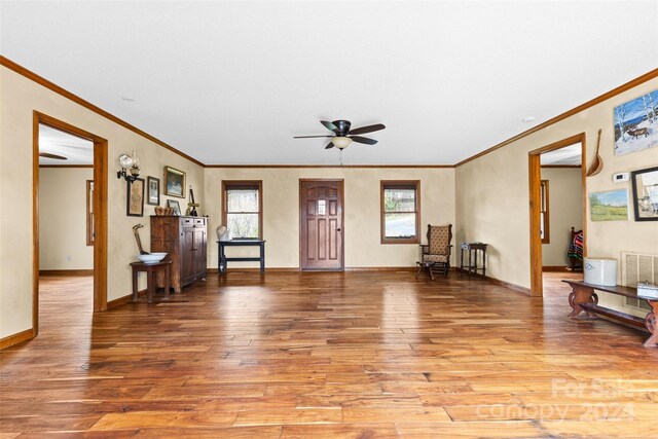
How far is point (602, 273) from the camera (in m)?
3.426
